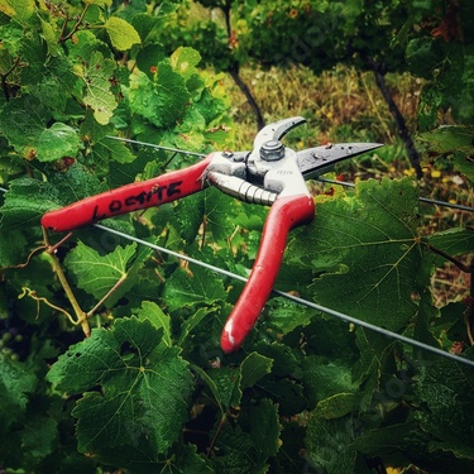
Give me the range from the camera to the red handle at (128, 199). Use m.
Approximately 0.532 m
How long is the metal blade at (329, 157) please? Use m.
Approximately 0.053 m
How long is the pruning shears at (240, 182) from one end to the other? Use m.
Approximately 0.212 m
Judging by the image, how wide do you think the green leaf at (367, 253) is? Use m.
Approximately 0.081 m
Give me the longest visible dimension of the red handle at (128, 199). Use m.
Approximately 0.109 m
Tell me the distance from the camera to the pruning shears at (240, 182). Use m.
Approximately 0.522 m
